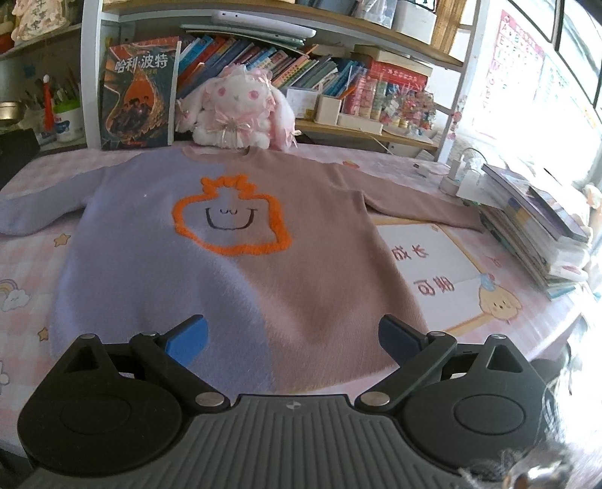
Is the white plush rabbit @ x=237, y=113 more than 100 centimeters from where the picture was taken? no
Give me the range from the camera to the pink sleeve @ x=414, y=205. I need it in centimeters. 46.1 centimeters or so.
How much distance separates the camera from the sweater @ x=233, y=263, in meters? I'd estimate 0.279 meters.
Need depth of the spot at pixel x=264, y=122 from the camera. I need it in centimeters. Roughly 50.5 centimeters from the viewpoint.
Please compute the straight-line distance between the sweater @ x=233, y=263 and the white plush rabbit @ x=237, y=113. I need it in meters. Roughly 0.344 meters in a straight line.
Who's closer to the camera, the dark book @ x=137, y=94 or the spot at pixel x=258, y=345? The spot at pixel x=258, y=345.
